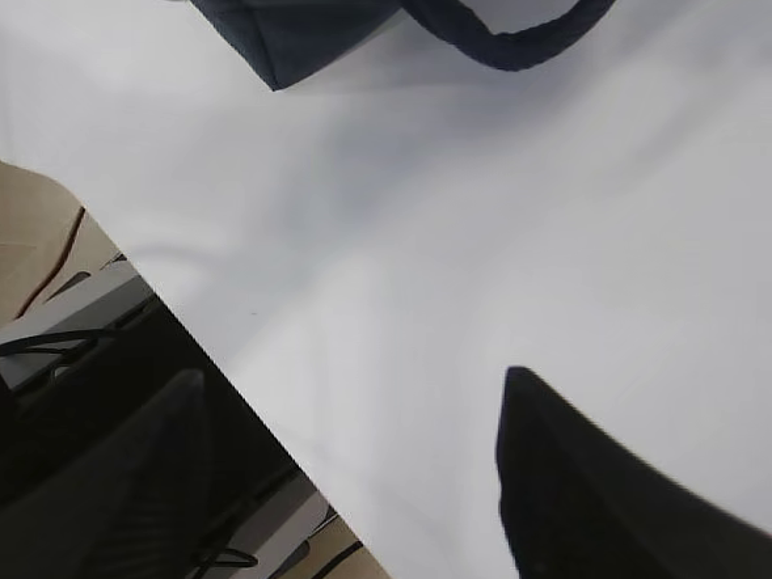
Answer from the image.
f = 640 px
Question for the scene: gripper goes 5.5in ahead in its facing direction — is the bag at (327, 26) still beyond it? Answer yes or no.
Yes.
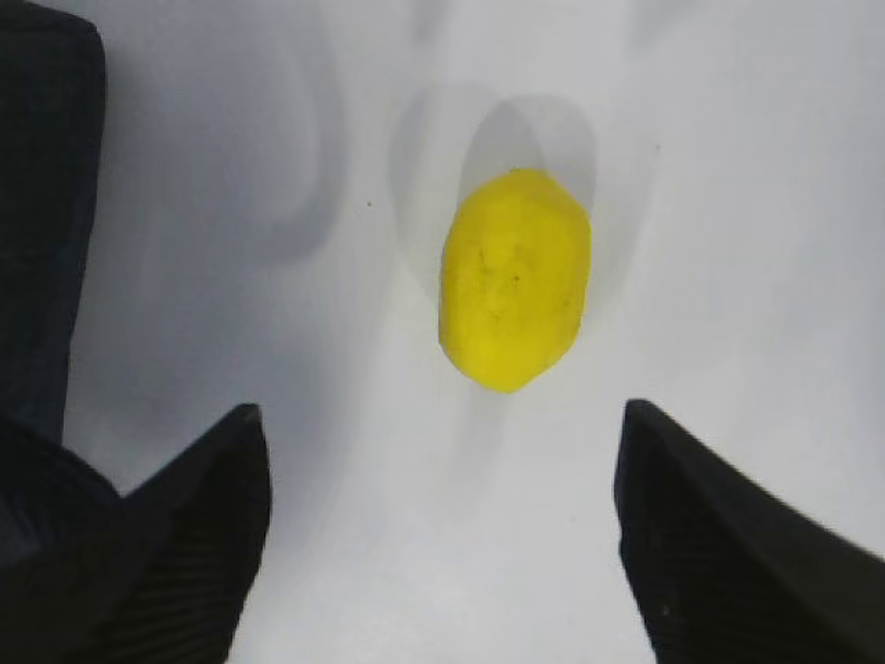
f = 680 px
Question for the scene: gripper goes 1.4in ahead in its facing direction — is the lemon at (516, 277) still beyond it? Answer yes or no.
Yes.
